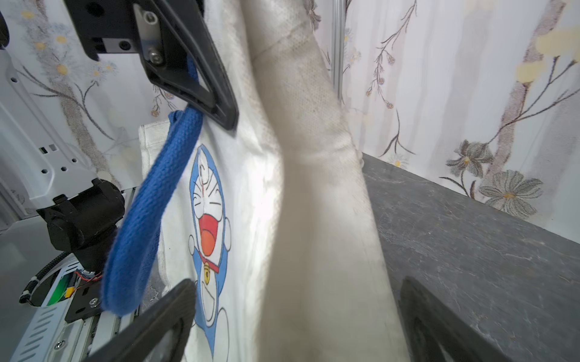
the blue handle seen at (x=141, y=219) camera distance - 0.11 metres
the spot at pixel (x=129, y=308)/the spot at pixel (x=395, y=222) farther from lens - the spot at pixel (x=395, y=222)
estimated depth of the spot at pixel (x=406, y=328) - 0.09 metres
the spot at pixel (x=220, y=61) vs the spot at pixel (x=487, y=41) farther - the spot at pixel (x=487, y=41)
camera range to the spot at pixel (x=414, y=186) - 0.58 metres
the spot at pixel (x=122, y=106) distance from lens - 0.56 metres
direct distance the blue handle seen at (x=141, y=219)–the spot at pixel (x=414, y=186) - 0.63 metres
